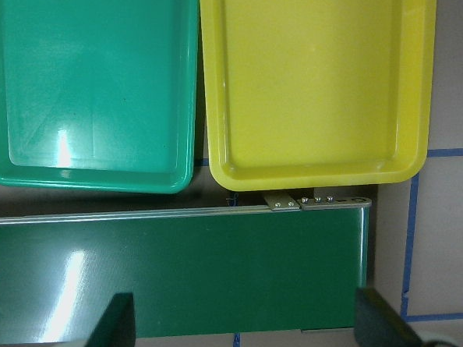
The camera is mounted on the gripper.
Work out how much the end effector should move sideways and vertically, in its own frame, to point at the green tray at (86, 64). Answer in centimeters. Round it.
17 centimeters to the left, then 15 centimeters up
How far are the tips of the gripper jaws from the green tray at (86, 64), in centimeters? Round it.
37 centimeters
